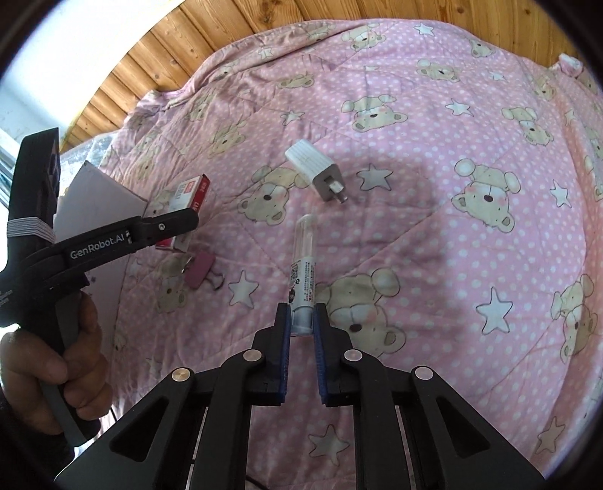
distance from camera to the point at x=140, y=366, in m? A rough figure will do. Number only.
0.18
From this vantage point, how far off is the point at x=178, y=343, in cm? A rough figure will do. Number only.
18
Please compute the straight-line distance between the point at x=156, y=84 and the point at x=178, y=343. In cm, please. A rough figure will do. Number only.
56
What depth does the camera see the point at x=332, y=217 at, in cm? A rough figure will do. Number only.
16
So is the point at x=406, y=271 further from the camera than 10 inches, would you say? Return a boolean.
false
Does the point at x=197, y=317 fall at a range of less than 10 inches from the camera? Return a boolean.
true
